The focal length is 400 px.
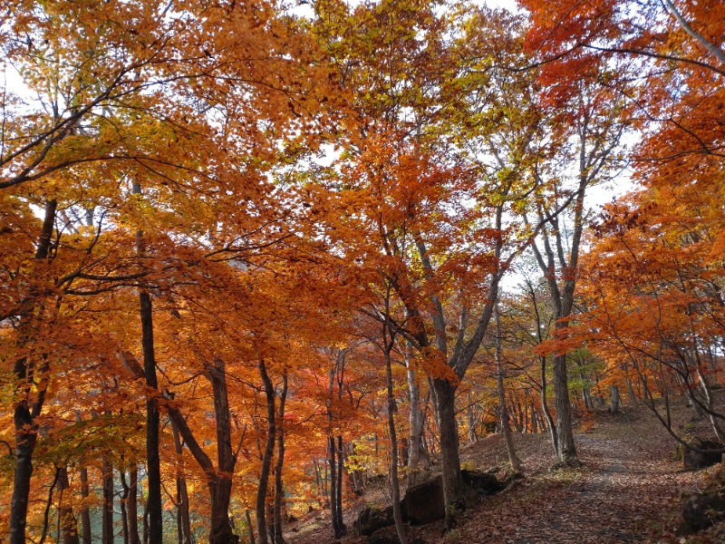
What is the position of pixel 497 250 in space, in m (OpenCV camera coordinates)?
(3.13, -0.49, 9.31)

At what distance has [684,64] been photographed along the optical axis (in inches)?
231

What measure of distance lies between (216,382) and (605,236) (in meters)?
11.5

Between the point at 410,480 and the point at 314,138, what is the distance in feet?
34.3

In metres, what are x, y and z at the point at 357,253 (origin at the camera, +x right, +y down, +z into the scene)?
(-0.09, -0.33, 7.25)

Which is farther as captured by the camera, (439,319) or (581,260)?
(581,260)

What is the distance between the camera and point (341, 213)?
6.23 meters

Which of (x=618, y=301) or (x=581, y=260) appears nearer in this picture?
(x=618, y=301)

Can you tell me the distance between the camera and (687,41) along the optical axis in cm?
556

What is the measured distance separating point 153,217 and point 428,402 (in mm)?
14545

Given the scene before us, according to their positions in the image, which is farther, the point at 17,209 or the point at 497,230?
the point at 497,230

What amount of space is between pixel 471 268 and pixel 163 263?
561cm

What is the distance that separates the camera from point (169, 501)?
22.0 metres

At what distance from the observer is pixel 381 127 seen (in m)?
8.09

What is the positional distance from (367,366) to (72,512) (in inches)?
411

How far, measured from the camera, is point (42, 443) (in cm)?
720

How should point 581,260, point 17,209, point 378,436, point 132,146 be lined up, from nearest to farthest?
1. point 132,146
2. point 17,209
3. point 581,260
4. point 378,436

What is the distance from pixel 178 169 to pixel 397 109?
580 centimetres

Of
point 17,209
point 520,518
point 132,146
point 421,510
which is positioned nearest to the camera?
point 132,146

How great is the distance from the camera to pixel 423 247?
9555 mm

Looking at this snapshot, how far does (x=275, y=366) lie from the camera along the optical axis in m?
10.3

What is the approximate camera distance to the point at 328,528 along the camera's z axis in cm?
1656

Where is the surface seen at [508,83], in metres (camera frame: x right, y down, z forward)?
(3.42, -4.40, 9.45)
